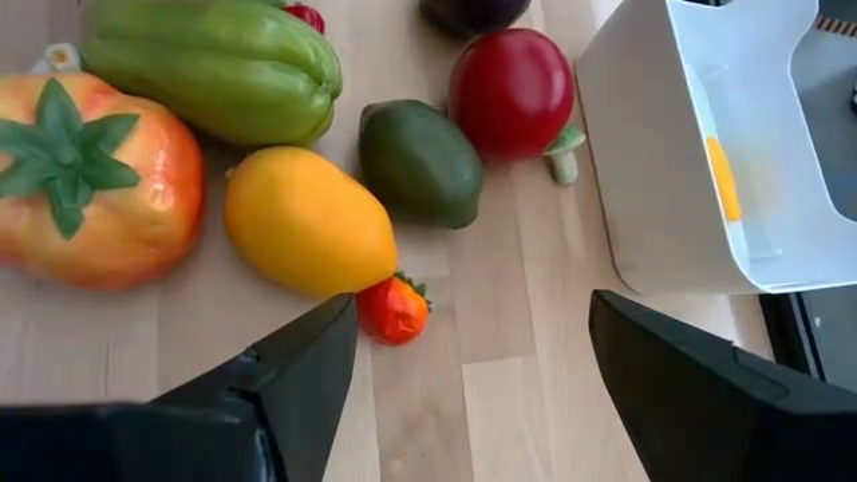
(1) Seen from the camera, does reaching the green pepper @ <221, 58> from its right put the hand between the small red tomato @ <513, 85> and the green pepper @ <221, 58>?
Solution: Yes
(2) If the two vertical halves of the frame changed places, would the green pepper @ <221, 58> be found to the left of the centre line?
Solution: No
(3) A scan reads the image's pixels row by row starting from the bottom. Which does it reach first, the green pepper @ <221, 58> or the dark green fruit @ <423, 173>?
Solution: The dark green fruit
